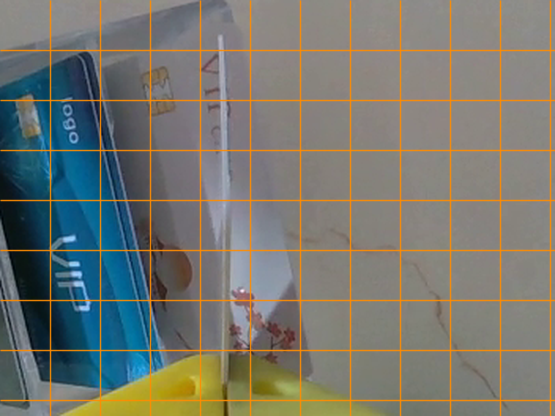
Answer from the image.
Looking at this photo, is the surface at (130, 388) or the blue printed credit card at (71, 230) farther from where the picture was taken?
The blue printed credit card at (71, 230)
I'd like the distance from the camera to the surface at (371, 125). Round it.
21 cm
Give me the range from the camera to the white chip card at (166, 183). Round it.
16 cm
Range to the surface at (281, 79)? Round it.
21 cm
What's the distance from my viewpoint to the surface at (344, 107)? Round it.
21 cm
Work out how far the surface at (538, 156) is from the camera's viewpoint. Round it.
23 cm
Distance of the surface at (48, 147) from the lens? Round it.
15 cm
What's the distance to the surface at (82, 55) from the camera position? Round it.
14 cm
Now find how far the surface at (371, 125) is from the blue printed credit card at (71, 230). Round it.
11 cm
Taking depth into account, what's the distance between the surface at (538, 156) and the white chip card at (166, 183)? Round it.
14 cm
